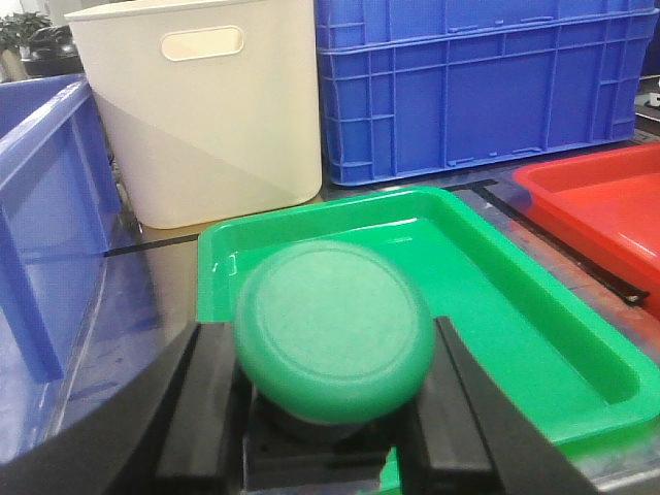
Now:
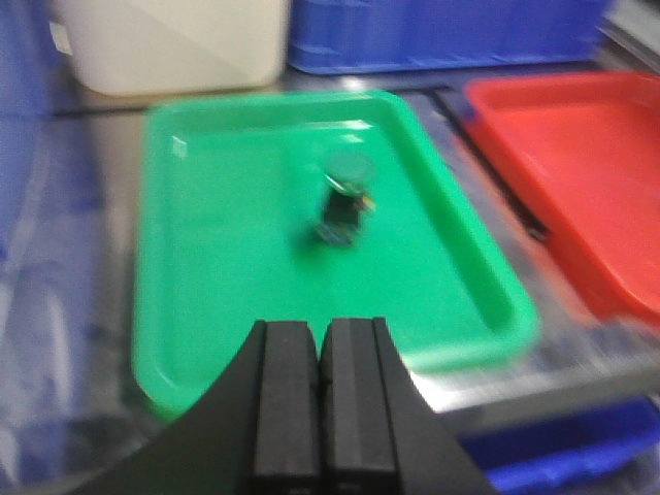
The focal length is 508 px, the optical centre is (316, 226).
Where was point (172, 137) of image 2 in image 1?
[224, 251]
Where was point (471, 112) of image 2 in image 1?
[524, 196]
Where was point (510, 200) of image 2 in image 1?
[592, 270]
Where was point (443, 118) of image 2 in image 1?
[495, 206]
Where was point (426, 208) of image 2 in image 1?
[499, 287]
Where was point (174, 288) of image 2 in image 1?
hidden
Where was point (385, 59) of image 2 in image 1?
[424, 164]
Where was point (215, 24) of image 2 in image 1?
[259, 148]
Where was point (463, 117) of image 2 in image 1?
[515, 202]
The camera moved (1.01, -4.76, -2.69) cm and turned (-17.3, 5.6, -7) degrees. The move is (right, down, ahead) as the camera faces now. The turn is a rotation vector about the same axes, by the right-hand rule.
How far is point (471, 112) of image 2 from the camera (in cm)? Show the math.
Match in image 1: (524, 196)
Lens distortion: small
Without the rotation = (524, 196) rotated by (17.3, -5.6, 7) degrees = (490, 63)
Disparity in y = 63 − 112 = -49 px
Pixels from centre = 63 − 226 = -163 px
Depth = (focal length × move down − pixels from centre × move ahead) / disparity = (508 × (-4.76) − (-163) × (-2.69)) / (-49) = (-2418.08 − 438.47) / (-49) = -2856.55 / (-49) = 58.3 cm
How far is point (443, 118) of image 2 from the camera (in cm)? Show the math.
Match in image 1: (495, 206)
Lens distortion: small
Without the rotation = (495, 206) rotated by (17.3, -5.6, 7) degrees = (459, 69)
Disparity in y = 69 − 118 = -49 px
Pixels from centre = 69 − 226 = -157 px
Depth = (focal length × move down − pixels from centre × move ahead) / disparity = (508 × (-4.76) − (-157) × (-2.69)) / (-49) = (-2418.08 − 422.33) / (-49) = -2840.41 / (-49) = 58.0 cm
